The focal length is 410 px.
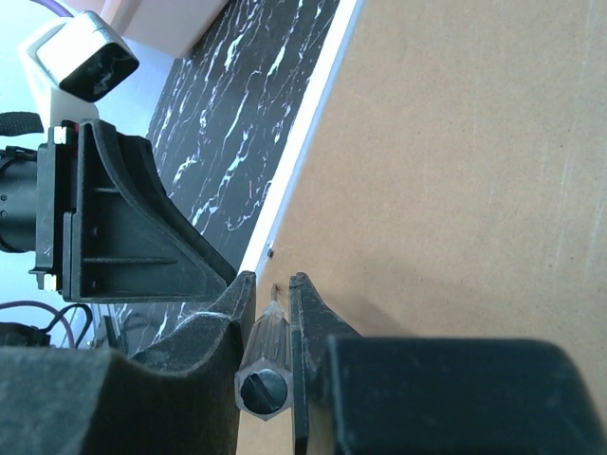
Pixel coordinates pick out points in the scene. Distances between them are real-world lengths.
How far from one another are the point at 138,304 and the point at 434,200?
40.0 cm

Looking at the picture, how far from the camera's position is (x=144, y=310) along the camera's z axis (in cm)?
44.3

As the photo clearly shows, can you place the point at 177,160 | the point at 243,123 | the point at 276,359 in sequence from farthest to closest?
the point at 177,160 > the point at 243,123 > the point at 276,359

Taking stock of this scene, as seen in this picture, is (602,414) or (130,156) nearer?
(602,414)

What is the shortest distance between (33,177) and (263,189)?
0.148 metres

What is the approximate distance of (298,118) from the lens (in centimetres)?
24.8

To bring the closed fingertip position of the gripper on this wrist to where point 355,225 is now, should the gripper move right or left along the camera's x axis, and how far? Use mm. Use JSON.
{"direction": "right", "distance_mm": 35}

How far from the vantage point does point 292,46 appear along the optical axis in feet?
1.110

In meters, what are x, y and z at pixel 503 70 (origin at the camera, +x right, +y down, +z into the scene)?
(0.072, -0.057, 0.150)

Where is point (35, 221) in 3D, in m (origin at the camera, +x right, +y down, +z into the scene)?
(-0.151, -0.003, 0.226)

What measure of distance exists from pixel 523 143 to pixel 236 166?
26.1 centimetres

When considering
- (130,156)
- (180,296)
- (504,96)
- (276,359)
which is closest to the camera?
(276,359)

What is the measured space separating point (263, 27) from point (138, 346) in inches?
13.77

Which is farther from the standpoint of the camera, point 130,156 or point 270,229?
point 130,156

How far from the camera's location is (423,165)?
0.167 meters

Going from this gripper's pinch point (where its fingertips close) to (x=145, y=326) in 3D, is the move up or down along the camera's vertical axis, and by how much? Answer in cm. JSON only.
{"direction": "down", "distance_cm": 8.6}

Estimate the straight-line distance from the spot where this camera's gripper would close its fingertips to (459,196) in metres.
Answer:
0.074

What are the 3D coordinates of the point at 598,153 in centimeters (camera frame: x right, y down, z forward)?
(8.4, -2.1, 11.8)

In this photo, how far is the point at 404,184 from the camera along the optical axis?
0.172 meters

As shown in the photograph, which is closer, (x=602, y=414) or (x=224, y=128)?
(x=602, y=414)

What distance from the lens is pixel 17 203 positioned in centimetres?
22.5

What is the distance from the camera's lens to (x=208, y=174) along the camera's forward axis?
0.406 m

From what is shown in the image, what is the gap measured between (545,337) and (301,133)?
169 mm

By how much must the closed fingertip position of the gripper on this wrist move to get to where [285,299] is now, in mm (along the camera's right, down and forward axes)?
(2, 18, 65)

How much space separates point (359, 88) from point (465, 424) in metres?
0.205

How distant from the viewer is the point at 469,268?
13.8cm

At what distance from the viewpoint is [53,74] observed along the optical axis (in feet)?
0.725
